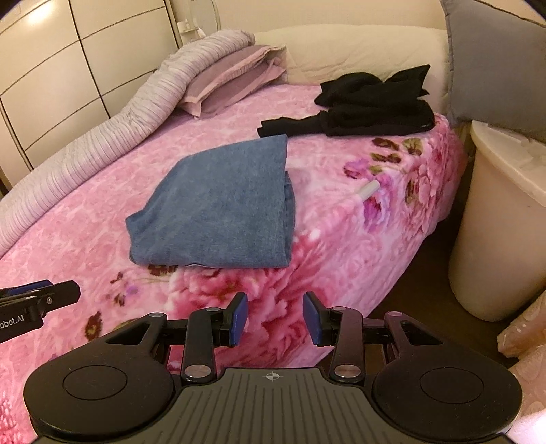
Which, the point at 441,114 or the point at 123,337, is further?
the point at 441,114

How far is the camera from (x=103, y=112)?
1.663 meters

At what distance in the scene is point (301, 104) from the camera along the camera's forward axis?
739mm

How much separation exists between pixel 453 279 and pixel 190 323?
2.957 ft

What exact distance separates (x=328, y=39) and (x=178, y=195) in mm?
828

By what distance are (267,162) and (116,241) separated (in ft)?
1.111

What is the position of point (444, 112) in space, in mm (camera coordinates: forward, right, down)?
(521, 498, -339)

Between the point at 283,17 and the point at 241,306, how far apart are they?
1337 millimetres

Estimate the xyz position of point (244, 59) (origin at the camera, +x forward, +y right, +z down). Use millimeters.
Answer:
(860, -96, -717)

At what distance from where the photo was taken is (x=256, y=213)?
333 mm

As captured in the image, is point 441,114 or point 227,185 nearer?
point 227,185

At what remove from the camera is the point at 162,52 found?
1.690 meters

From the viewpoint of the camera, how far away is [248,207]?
13.54 inches

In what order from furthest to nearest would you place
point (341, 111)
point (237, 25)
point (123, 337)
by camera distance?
point (237, 25)
point (341, 111)
point (123, 337)

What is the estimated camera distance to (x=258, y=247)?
0.302m

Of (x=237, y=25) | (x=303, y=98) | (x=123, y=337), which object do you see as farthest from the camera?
(x=237, y=25)

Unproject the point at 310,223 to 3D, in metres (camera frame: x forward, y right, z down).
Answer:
(0.355, 0.060, -0.014)

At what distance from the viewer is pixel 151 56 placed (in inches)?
65.28

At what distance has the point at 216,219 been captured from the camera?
35.1 cm

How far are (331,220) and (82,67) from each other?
2334mm

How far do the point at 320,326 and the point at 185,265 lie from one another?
0.275 metres

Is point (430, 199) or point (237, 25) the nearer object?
point (430, 199)

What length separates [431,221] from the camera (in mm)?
601
